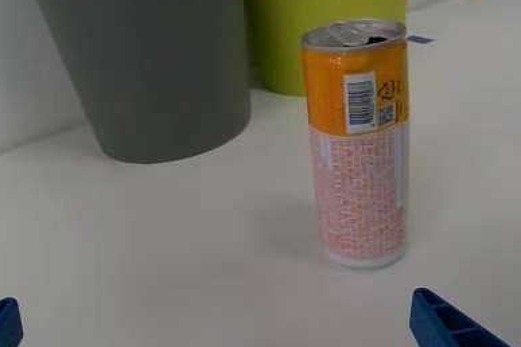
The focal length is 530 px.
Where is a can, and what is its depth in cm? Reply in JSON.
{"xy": [358, 144], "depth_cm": 26.5}
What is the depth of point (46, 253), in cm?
37.1
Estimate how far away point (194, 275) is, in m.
0.322
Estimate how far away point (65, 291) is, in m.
0.328
